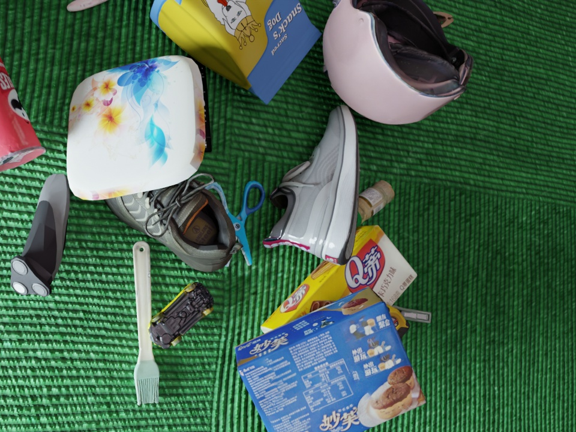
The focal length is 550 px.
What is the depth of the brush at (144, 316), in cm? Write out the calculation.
Edge pixels: (144, 241), (145, 404)
True span across the line of sight ≈ 21.9 cm
Span in the image = √((145 − 144)² + (404 − 241)²) = 163 px
Distance = focal length × true span ÷ span in the image = 550 × 21.9 ÷ 163 = 73.9 cm
